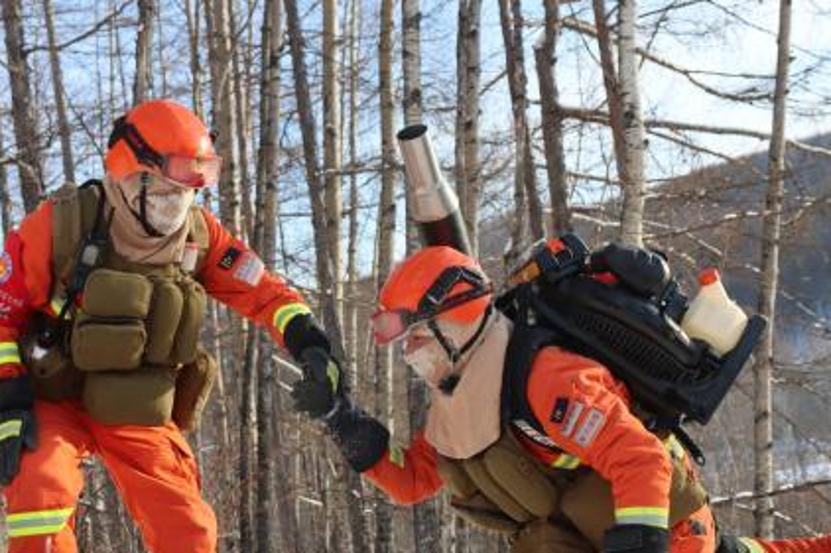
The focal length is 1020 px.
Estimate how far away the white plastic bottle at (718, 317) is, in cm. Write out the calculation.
Edge pixels: (719, 270), (681, 328)
True span ≈ 22.7 cm
Span in the image = √((719 - 681)² + (328 - 270)²) = 69 px
Distance from the camera = focal length · true span / span in the image = 1020 · 22.7 / 69 = 335.6 cm
